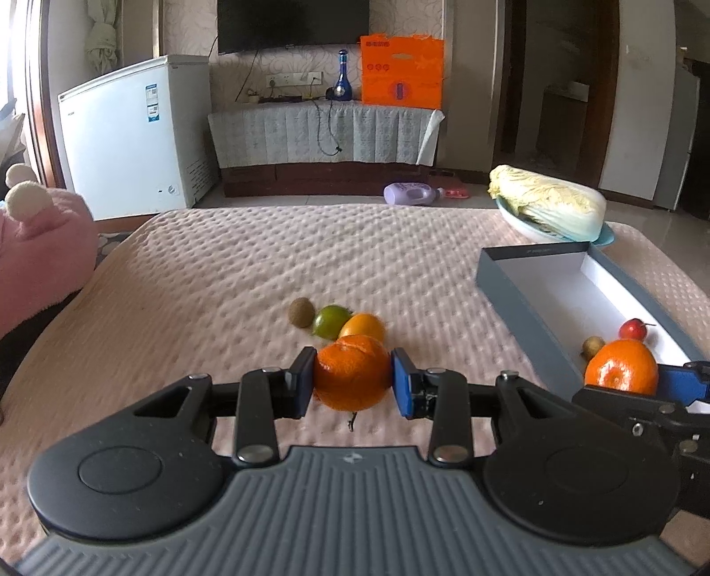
The depth of the point at x=413, y=161 is 5.4 ft.
Between the point at x=480, y=136 and the point at x=385, y=368, the distance is 7.1 ft.
The camera sees the point at x=385, y=368 at a depth of 0.5 ft.
The point at x=477, y=90 and the point at x=461, y=422 sit about 7.2 ft from each other.
Of the point at x=461, y=422 and the point at x=560, y=114, the lower depth value goes to the point at x=461, y=422.
As the crow flies, the point at x=560, y=114 to the point at x=546, y=30 is 3.2 ft.
Of the point at x=546, y=30 and the point at x=477, y=90, the more distant from the viewpoint is the point at x=546, y=30.
The estimated depth of the point at x=480, y=136 from the camera is 6.3 ft.
